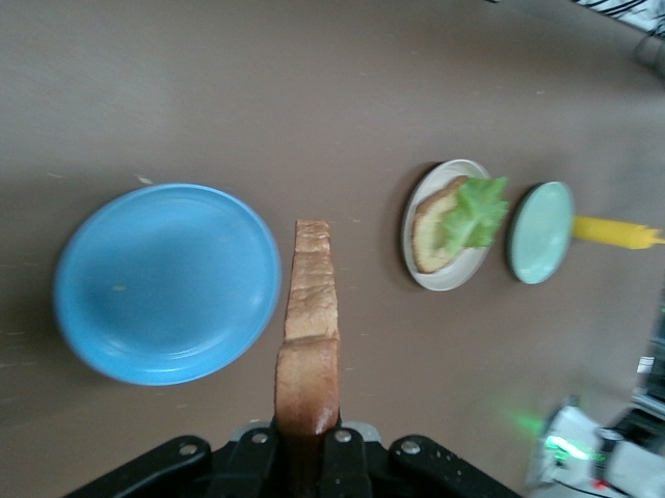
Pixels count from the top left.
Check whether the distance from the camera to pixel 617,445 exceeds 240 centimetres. no
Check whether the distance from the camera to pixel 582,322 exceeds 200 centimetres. no
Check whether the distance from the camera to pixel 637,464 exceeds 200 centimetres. no
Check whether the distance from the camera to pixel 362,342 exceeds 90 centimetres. no
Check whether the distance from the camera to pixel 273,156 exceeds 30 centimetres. yes
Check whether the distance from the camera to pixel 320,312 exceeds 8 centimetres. yes
